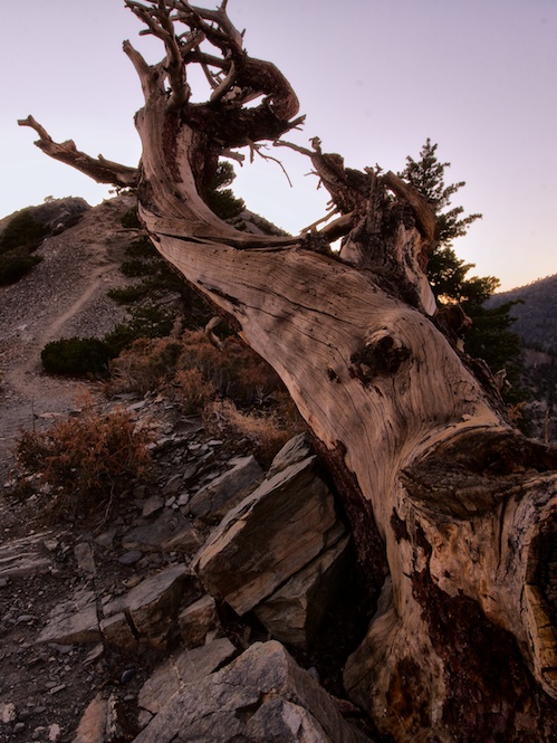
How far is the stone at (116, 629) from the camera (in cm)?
361.1
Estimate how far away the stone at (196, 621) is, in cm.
344.7
